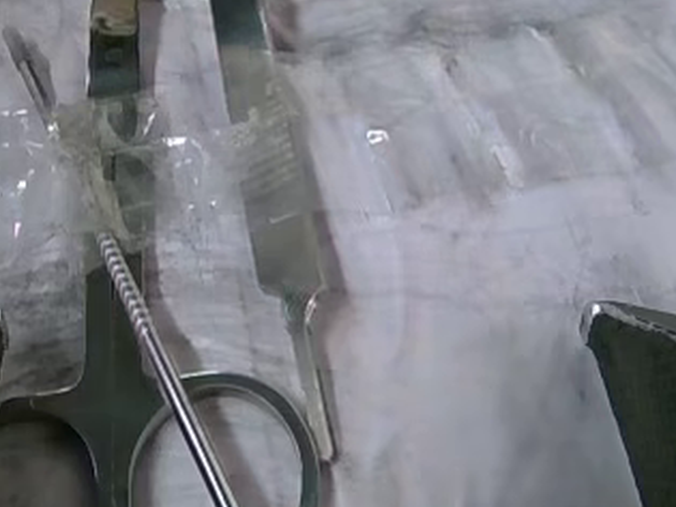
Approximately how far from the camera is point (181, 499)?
3.53 inches

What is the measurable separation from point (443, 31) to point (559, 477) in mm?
83

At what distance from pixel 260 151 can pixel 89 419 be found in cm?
5.0

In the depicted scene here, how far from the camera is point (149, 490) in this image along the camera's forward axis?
0.295 ft

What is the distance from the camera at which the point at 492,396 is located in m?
0.099

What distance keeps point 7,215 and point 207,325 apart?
3.6 cm

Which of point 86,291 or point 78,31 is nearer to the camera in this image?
point 86,291

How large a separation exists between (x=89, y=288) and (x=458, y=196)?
0.170 ft

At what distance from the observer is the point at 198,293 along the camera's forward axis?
10.8 cm

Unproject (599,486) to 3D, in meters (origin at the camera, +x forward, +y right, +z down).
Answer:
(0.092, 0.027, 0.025)

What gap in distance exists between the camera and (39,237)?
11.4 centimetres

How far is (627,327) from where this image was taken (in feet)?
0.312

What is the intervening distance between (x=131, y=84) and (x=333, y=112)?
35 mm

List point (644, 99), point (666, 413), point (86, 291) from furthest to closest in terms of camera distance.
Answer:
point (644, 99) > point (86, 291) > point (666, 413)

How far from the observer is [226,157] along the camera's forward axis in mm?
125

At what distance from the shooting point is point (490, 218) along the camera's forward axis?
0.380 ft

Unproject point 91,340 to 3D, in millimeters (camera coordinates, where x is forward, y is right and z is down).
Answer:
(102, -31, 11)

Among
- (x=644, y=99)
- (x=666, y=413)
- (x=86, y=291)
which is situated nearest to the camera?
(x=666, y=413)

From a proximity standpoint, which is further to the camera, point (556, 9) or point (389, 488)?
point (556, 9)

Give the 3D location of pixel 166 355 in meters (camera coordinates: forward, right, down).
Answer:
(0.101, -0.021, 0.013)

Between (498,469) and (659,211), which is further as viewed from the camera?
(659,211)

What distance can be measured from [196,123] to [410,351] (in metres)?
0.052

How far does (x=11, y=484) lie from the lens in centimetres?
9.0
